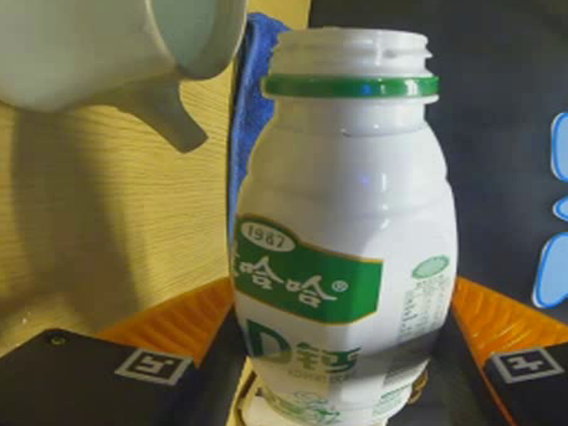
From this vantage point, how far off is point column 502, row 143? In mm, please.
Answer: 452 millimeters
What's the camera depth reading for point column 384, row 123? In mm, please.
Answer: 78 millimeters
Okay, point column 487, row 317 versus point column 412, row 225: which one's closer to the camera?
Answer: point column 412, row 225
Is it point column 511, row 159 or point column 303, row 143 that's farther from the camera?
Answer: point column 511, row 159
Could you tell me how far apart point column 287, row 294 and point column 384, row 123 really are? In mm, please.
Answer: 52 millimeters
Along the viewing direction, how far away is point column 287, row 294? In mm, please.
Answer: 92 millimeters
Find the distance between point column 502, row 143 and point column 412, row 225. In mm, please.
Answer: 471 millimeters
